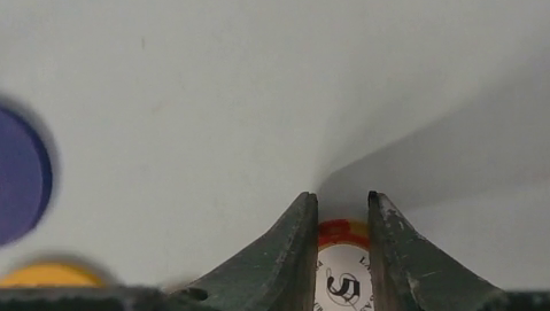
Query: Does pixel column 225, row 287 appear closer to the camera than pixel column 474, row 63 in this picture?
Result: yes
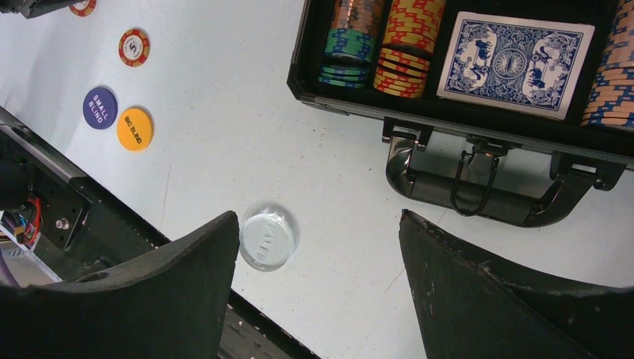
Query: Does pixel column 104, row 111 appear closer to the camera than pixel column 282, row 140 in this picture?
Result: no
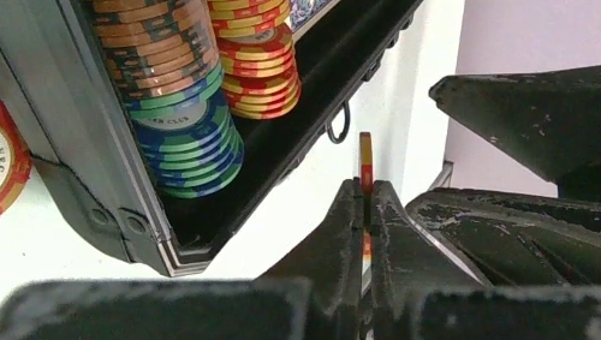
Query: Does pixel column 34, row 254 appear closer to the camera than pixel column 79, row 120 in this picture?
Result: no
